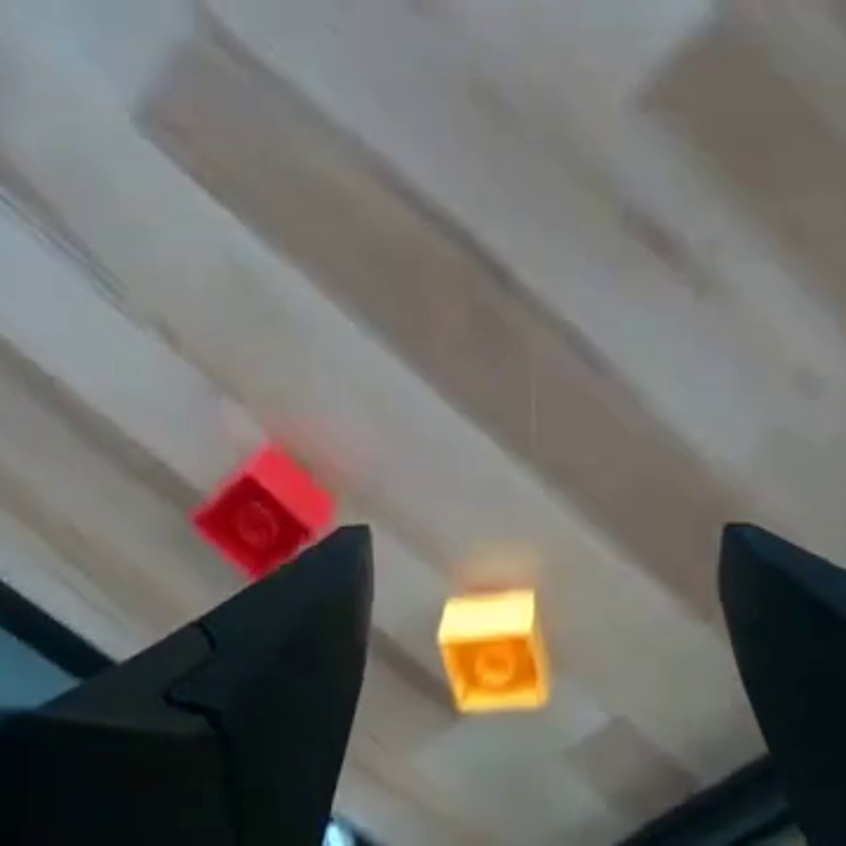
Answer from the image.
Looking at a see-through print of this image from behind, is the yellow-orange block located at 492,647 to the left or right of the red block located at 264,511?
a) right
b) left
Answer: b)
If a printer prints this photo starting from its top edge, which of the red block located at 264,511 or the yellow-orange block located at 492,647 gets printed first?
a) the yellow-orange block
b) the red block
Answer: b)
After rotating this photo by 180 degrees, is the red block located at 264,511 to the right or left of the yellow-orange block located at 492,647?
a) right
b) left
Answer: a)
